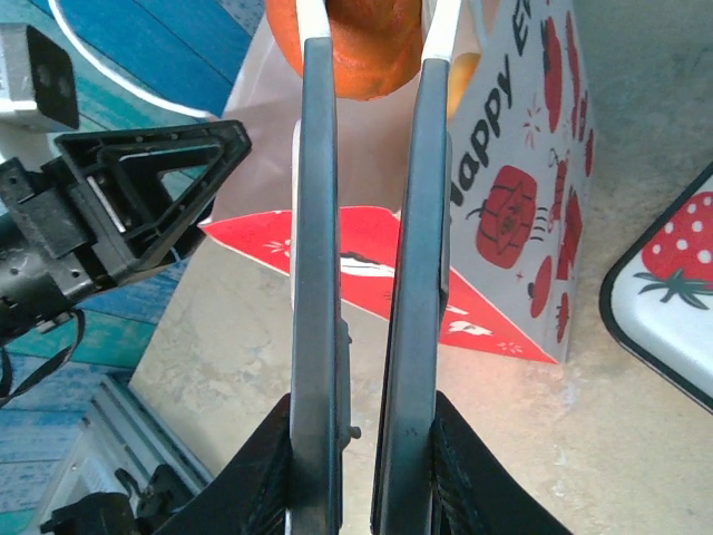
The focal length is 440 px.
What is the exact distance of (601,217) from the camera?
361mm

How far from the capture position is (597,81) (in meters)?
0.400

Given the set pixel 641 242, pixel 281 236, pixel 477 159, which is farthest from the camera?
pixel 641 242

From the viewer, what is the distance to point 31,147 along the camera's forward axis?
213mm

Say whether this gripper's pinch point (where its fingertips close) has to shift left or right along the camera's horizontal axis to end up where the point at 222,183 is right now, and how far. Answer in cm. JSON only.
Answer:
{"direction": "left", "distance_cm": 6.7}

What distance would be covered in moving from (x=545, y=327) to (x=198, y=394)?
0.444 metres

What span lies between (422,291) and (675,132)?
0.381 metres

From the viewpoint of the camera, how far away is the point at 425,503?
0.057 m

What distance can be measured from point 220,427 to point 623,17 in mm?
605

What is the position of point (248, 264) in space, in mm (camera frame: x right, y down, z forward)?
(-143, 0, 582)

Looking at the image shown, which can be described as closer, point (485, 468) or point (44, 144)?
point (485, 468)

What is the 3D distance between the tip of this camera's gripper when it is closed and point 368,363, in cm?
34.7

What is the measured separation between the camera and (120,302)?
66.9 cm

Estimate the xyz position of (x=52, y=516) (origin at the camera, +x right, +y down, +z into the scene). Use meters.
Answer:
(-0.266, 0.220, 0.379)

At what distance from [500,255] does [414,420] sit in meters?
0.140

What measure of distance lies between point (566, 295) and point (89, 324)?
0.642m

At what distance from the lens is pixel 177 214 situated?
20.1 centimetres

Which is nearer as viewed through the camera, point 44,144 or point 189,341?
point 44,144

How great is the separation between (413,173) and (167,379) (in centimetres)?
60.4

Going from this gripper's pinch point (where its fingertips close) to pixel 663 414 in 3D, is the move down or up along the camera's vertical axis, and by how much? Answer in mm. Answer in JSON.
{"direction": "down", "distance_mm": 70}

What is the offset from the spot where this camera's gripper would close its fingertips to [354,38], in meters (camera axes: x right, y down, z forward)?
(-0.002, -0.103, 0.040)

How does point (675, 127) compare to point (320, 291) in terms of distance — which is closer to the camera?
point (320, 291)

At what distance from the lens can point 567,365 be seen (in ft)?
1.112

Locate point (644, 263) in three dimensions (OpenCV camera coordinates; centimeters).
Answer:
(21.7, -0.1, 32.6)

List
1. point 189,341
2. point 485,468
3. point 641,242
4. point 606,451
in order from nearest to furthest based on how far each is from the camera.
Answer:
point 485,468 → point 606,451 → point 641,242 → point 189,341

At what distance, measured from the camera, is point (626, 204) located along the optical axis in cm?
35.4

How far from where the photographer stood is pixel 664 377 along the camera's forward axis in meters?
0.297
